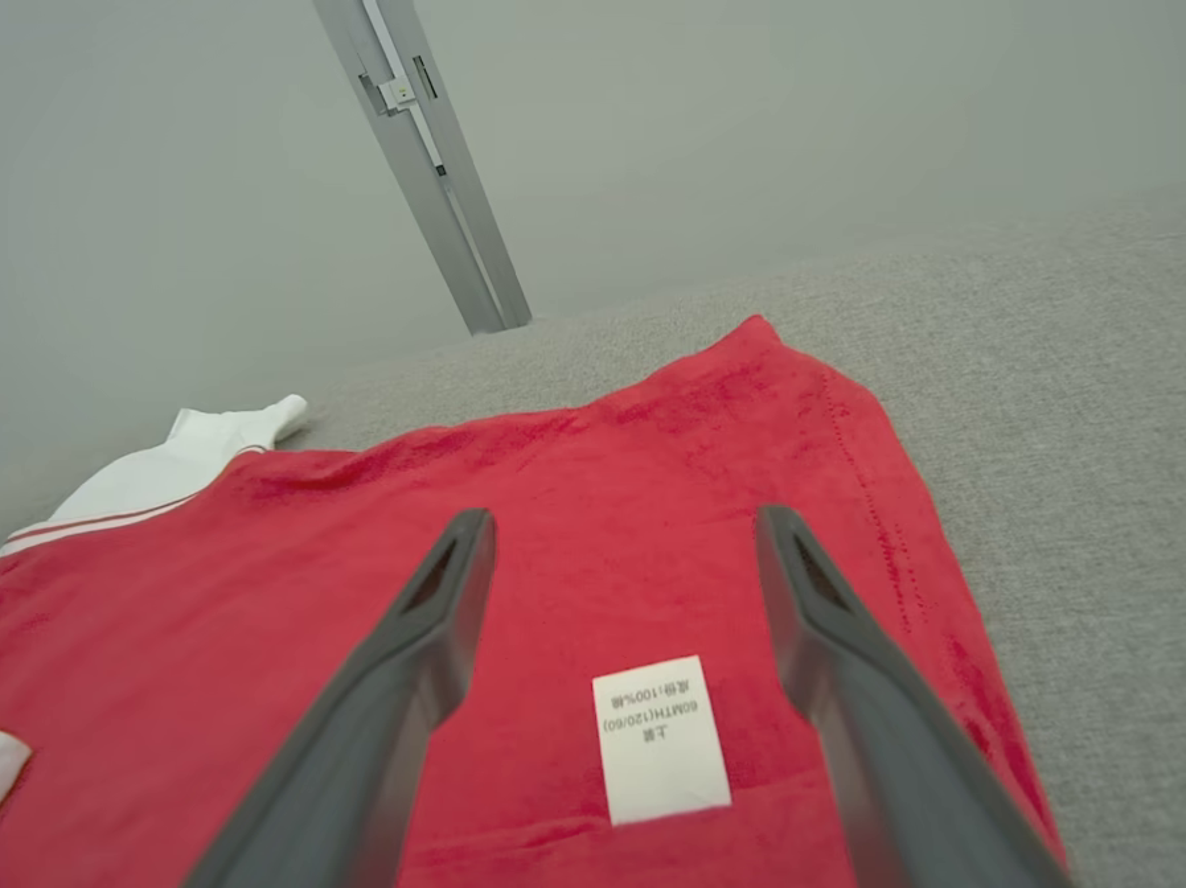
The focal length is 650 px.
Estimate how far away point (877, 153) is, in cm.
58.3
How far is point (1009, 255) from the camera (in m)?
0.296
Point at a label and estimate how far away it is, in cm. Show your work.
Pixel: (661, 741)
Edges: (642, 667), (672, 814)
Size in the image = sqrt((672 - 642)^2 + (814 - 667)^2) = 150 px
Actual size: about 3.2 cm
Depth = focal length * actual size / size in the image = 650 * 3.2 / 150 = 13.9 cm
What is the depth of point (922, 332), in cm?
26.2
